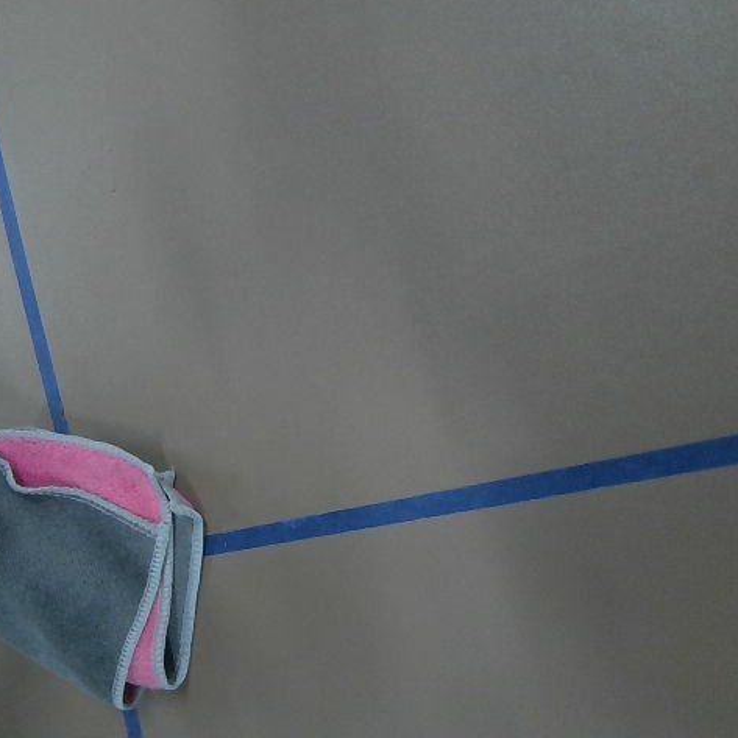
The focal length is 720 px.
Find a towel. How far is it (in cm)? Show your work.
Pixel: (80, 562)
Edge pixels: (59, 676), (88, 440)
Size in pixels = sqrt((88 - 59)^2 + (676 - 440)^2) = 238 px
True size: about 12.9 cm
Depth = focal length * true size / size in pixels = 720 * 12.9 / 238 = 39.0 cm
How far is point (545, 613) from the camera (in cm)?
28.3
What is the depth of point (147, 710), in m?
0.376
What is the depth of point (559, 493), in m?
0.279
